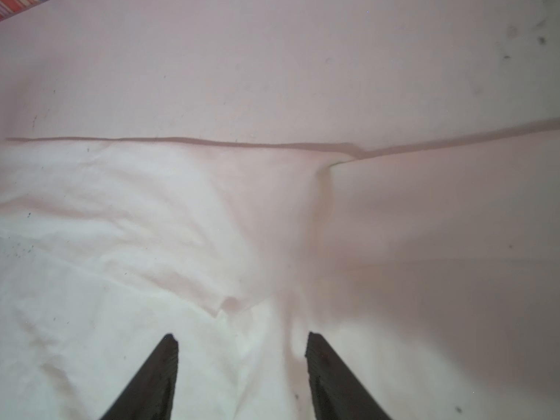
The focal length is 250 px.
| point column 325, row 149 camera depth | 7.1 inches |
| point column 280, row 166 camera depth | 7.0 inches |
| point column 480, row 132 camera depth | 6.3 inches |
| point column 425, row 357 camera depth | 5.7 inches |
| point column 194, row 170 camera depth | 7.8 inches |
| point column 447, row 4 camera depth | 7.1 inches |
